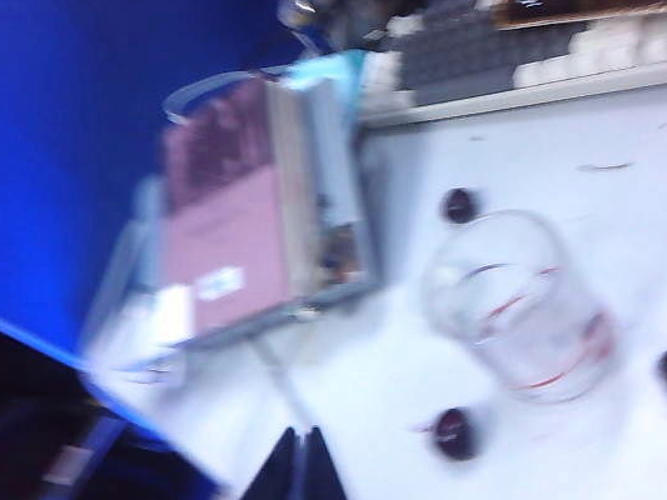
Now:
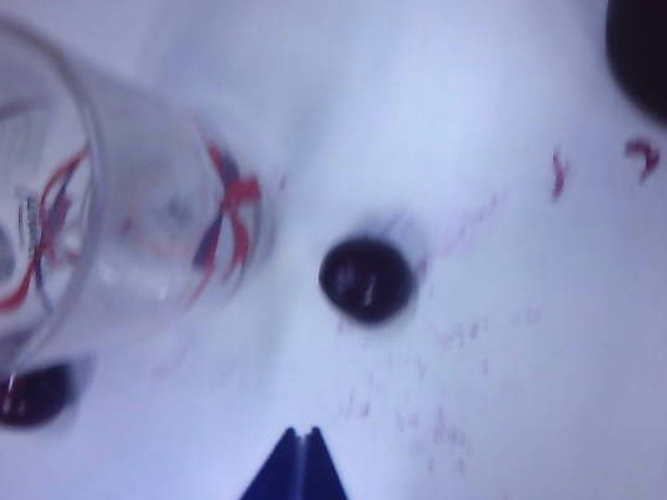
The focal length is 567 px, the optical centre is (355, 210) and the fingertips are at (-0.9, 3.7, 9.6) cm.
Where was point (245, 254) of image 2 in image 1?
[605, 357]
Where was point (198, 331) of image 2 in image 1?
[565, 415]
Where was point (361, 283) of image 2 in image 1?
out of view
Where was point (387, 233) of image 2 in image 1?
out of view
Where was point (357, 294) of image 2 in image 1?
out of view
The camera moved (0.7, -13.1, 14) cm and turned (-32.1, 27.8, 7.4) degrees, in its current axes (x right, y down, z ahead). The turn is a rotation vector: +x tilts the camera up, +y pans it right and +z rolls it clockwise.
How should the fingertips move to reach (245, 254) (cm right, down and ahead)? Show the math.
In image 1: (605, 357)
Lens distortion: small
Corrected for the turn = (605, 357) rotated by (32.1, -27.8, -7.4) degrees = (306, 12)
Disparity in y = 12 - 254 = -242 px
Pixels from centre = 12 - 210 = -198 px
Depth = (focal length × move down - pixels from centre × move ahead) / disparity = (567 × (-13.1) - (-198) × 14) / (-242) = (-7427.7 - (-2772)) / (-242) = -4655.7 / (-242) = 19.2 cm
Right of the camera = (x - centre x) × depth / focal length = (245 - 355) × 19.2 / 567 = -3.7 cm
Down from the camera = (y - centre y) × depth / focal length = (254 - 210) × 19.2 / 567 = 1.5 cm
From the fingertips = (right, down, depth) - fingertips = (-3.7, 1.5, 19.2) - (-0.9, 3.7, 9.6) = (-2.8, -2.2, 9.6) cm
Would the fingertips close on that exact spot? no
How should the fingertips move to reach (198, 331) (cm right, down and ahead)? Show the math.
In image 1: (565, 415)
Lens distortion: small
Corrected for the turn = (565, 415) rotated by (32.1, -27.8, -7.4) degrees = (274, 71)
Disparity in y = 71 - 331 = -260 px
Pixels from centre = 71 - 210 = -139 px
Depth = (focal length × move down - pixels from centre × move ahead) / disparity = (567 × (-13.1) - (-139) × 14) / (-260) = (-7427.7 - (-1946)) / (-260) = -5481.7 / (-260) = 21.1 cm
Right of the camera = (x - centre x) × depth / focal length = (198 - 355) × 21.1 / 567 = -5.8 cm
Down from the camera = (y - centre y) × depth / focal length = (331 - 210) × 21.1 / 567 = 4.5 cm
From the fingertips = (right, down, depth) - fingertips = (-5.8, 4.5, 21.1) - (-0.9, 3.7, 9.6) = (-4.9, 0.8, 11.5) cm
Would the fingertips close on that exact spot? no
